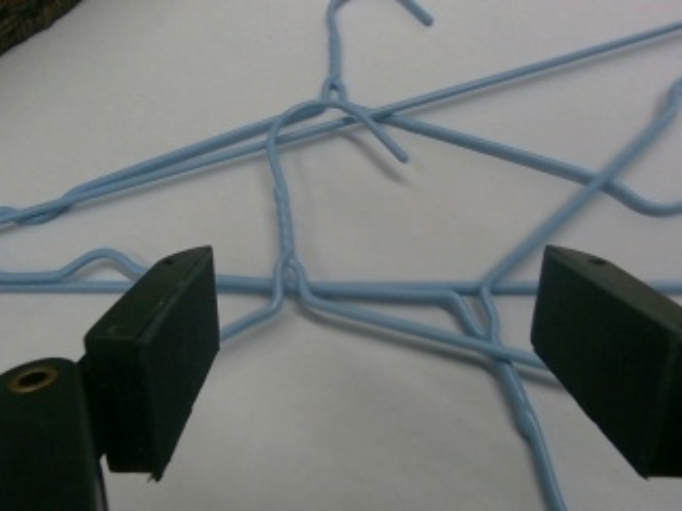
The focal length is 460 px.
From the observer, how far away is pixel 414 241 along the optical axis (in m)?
0.194

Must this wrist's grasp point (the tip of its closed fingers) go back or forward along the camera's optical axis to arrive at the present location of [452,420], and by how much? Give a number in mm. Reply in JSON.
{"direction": "forward", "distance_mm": 47}

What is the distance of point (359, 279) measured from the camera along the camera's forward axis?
0.188 m

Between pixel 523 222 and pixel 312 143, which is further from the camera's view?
pixel 312 143

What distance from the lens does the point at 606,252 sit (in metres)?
0.186

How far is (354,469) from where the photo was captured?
0.154 meters

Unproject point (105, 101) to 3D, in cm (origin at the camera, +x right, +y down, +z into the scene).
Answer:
(-12.9, -8.5, 25.0)

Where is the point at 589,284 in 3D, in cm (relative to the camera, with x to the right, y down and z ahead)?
(4.5, 0.5, 8.4)

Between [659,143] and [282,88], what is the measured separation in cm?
18.2

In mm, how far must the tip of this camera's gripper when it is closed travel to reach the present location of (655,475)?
65

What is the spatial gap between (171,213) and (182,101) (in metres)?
0.073

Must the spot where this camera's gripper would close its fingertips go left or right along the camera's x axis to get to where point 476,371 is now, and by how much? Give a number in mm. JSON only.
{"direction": "right", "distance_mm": 42}

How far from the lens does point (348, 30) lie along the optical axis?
262mm

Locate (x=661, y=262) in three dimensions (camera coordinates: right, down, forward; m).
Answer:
(0.125, 0.003, 0.181)

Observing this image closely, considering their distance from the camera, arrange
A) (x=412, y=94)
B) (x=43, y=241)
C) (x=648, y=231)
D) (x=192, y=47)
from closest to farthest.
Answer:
(x=648, y=231) → (x=43, y=241) → (x=412, y=94) → (x=192, y=47)

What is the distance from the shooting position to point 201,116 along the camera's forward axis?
0.239 metres

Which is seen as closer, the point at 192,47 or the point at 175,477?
the point at 175,477

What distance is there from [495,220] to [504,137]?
4.7cm

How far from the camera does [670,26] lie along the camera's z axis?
0.241 m

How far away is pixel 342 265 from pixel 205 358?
0.347ft

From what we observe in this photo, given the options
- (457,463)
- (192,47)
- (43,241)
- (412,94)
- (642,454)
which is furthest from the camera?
(192,47)

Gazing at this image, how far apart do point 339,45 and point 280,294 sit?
152 millimetres

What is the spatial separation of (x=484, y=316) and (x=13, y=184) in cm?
23.1

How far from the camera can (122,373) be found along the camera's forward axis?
0.217 ft

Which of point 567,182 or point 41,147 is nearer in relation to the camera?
point 567,182

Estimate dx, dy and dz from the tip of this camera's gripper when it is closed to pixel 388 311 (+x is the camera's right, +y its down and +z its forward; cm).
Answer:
(1.2, 1.6, 6.8)

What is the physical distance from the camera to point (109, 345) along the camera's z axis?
65 millimetres
